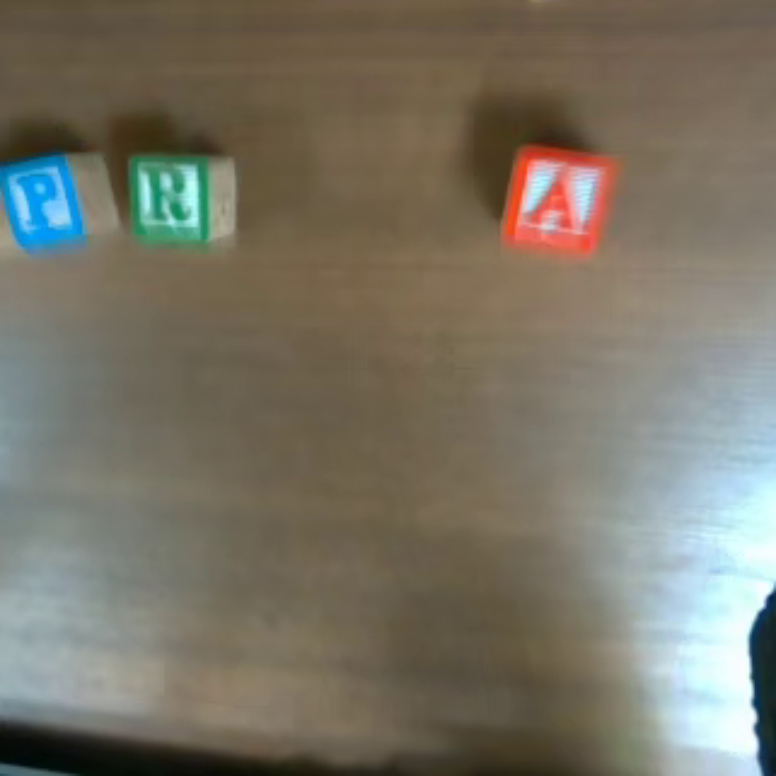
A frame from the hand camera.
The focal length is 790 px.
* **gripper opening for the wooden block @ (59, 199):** 4 cm
